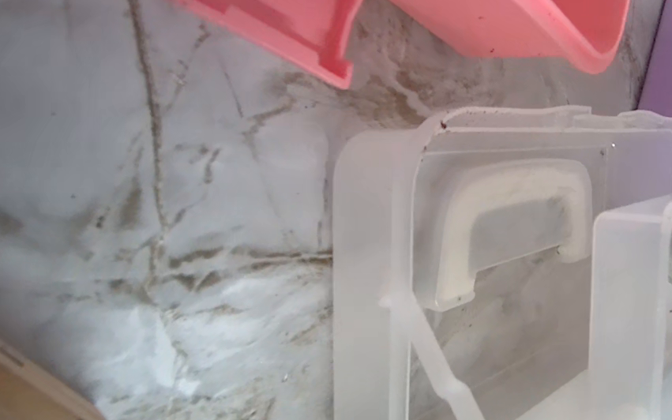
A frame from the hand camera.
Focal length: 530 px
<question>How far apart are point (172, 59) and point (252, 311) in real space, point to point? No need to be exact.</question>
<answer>3 in</answer>
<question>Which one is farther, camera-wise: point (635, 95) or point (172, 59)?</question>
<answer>point (635, 95)</answer>
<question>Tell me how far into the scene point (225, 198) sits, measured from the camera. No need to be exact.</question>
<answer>8 in</answer>
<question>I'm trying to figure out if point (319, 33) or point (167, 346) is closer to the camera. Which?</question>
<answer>point (319, 33)</answer>
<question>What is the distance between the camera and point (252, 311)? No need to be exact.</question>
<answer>8 in</answer>
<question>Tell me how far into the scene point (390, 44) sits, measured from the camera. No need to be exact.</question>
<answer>9 in</answer>
